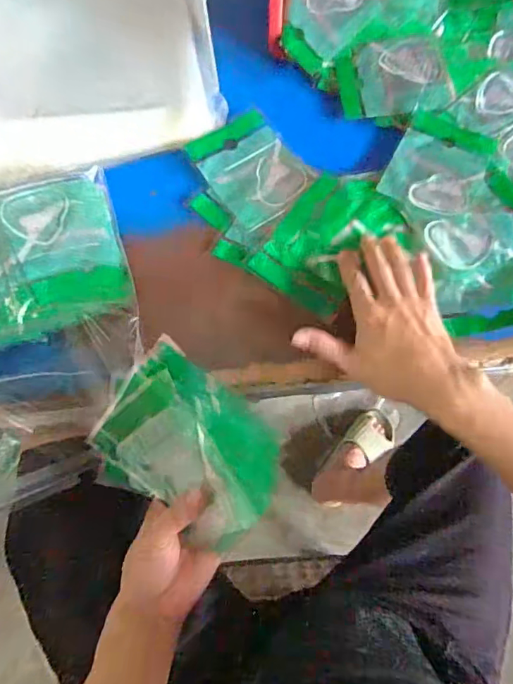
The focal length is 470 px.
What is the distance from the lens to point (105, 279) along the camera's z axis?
1.481 feet

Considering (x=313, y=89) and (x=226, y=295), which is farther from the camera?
(x=313, y=89)

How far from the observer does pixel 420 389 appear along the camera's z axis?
0.38 meters

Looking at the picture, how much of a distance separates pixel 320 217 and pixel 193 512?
31.1cm

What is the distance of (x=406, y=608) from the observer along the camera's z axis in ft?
1.76

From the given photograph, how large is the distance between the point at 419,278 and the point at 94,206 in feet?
1.09

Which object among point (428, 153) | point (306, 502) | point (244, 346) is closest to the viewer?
point (244, 346)

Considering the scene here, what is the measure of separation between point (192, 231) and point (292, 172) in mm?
136

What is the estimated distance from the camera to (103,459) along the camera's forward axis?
17.27 inches

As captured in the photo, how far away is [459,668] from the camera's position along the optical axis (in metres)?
0.49

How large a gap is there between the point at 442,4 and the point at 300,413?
0.84m

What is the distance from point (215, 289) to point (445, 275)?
0.23 m

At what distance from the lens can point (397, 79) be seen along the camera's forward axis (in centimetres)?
54.5

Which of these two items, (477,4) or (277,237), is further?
(477,4)

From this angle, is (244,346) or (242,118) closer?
(244,346)

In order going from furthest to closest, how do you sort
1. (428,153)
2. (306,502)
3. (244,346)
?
(306,502) > (428,153) > (244,346)

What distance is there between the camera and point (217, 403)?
387 millimetres

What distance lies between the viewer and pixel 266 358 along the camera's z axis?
1.472 ft

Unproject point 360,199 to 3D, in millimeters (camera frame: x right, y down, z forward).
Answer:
(113, -154, 494)

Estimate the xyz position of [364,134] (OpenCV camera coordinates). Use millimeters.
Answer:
(127, -245, 532)

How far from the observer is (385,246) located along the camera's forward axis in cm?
46.2

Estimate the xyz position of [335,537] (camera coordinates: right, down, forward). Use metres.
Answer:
(0.170, 0.418, 1.033)

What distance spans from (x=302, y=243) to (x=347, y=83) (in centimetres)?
23.4
